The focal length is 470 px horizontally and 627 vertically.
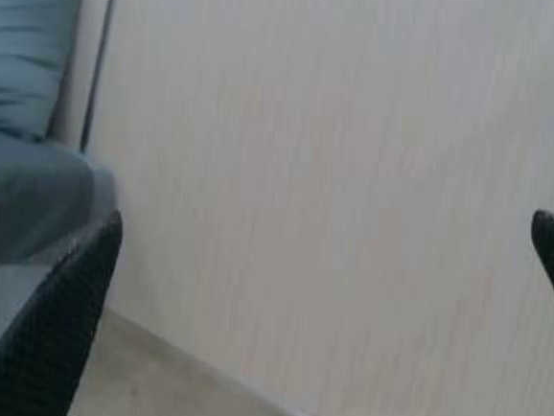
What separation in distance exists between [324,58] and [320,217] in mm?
268

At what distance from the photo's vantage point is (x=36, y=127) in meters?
1.139

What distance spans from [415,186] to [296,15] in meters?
0.394

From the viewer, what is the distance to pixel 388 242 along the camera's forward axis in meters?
1.024

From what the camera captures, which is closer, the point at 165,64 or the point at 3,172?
the point at 3,172

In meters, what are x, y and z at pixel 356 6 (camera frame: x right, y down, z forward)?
(0.173, -0.331, 1.024)

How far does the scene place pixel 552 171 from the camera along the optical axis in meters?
0.906

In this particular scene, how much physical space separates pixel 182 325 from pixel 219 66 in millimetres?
499

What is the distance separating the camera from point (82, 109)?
127.6 centimetres

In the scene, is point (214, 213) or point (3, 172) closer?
point (3, 172)

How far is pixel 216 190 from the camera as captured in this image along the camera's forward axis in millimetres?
1160

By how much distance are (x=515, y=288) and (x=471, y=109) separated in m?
0.288

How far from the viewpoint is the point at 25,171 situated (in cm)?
93.9

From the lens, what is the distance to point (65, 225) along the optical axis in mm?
1074

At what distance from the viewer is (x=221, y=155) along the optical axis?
115.0 cm

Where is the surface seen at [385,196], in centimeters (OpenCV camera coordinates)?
(23.8, -1.9, 102.1)

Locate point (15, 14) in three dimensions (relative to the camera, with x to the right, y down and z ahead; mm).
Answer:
(-635, -352, 1152)

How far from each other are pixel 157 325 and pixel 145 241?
169 mm

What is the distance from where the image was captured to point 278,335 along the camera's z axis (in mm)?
1119

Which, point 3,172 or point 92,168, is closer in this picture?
point 3,172

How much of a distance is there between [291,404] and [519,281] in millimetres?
548
